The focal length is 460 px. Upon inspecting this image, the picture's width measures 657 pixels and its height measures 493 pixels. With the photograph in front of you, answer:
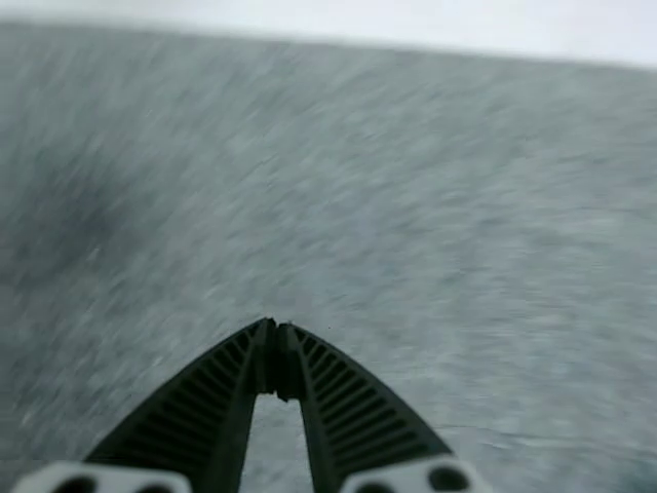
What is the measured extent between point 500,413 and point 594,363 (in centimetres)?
7.7

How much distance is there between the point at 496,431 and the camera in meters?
0.304

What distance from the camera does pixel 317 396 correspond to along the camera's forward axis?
9.8 cm

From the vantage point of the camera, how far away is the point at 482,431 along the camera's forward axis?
0.995ft

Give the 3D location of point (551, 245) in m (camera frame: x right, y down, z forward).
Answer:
(0.168, 0.003, 0.342)

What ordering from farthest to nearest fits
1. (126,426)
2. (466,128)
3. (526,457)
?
(466,128) → (526,457) → (126,426)

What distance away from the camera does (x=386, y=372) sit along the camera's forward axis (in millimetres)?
310

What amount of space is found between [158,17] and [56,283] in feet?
0.754

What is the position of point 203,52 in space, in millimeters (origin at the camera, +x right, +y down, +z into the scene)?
(-96, -154, 381)

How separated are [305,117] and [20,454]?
0.297 meters

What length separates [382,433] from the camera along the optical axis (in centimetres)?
8.6

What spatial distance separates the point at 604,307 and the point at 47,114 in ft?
1.434

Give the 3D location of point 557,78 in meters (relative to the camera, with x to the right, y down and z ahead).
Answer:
(0.192, -0.132, 0.380)

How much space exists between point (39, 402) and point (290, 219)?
0.201 m

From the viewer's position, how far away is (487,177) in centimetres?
35.4

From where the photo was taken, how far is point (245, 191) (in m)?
0.344

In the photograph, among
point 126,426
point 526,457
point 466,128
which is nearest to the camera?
point 126,426

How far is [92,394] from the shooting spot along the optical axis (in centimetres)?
30.1

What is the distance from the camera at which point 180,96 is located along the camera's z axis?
1.212 ft

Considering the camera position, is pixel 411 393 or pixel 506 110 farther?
pixel 506 110

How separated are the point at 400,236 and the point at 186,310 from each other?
15.8cm
